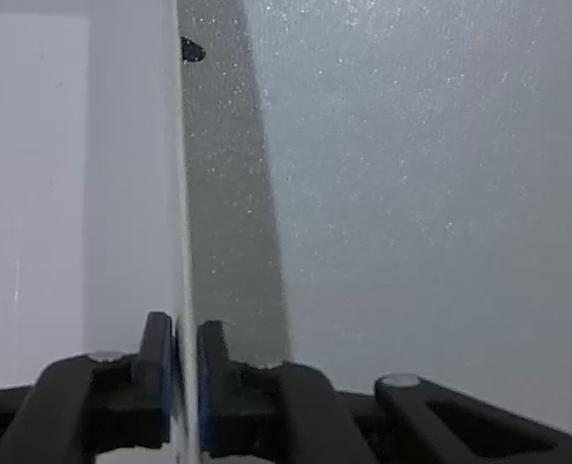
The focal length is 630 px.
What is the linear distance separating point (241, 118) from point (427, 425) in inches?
5.65

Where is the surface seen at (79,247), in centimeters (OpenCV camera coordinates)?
(-6.0, 0.5, 17.6)

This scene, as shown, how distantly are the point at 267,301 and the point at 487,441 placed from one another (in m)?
0.10

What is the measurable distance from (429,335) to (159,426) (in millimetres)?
108

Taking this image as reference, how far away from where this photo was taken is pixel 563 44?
0.24 metres

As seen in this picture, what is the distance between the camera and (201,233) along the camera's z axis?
0.18 metres

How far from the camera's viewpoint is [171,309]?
172 millimetres

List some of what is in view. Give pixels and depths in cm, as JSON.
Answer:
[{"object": "table", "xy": [469, 59], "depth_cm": 23.2}]

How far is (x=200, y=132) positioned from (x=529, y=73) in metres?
0.13

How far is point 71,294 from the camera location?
0.557 feet

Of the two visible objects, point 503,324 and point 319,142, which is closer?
point 503,324

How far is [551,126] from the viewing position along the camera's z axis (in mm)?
222

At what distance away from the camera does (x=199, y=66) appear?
21.3 centimetres

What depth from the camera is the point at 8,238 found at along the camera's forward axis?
0.571 ft

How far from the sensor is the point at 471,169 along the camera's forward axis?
0.21 m

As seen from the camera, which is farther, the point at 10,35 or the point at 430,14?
the point at 430,14

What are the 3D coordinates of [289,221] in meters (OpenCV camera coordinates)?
(0.001, -0.003, 0.191)

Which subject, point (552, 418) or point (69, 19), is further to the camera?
point (69, 19)
